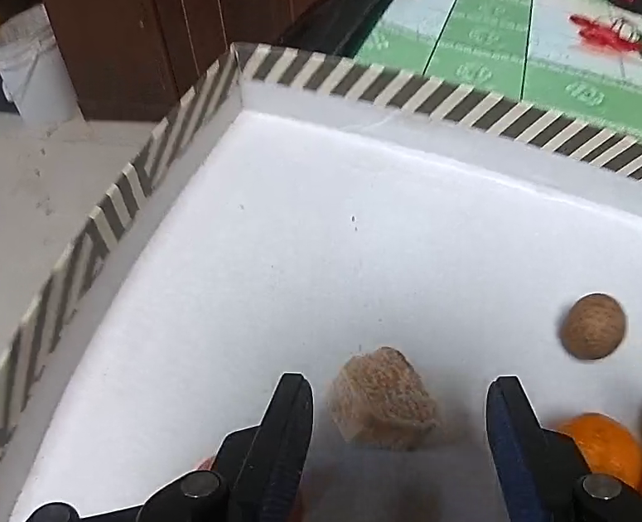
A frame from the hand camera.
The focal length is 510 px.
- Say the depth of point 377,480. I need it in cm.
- Its depth is about 14.1 centimeters.
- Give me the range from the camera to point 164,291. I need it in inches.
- Point 164,291 sits about 7.1 inches away.
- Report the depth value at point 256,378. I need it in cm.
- Approximately 16.2 centimeters.
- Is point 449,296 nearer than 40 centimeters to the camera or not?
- Yes.
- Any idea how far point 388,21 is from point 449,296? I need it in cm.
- The distance is about 22.0 centimeters.
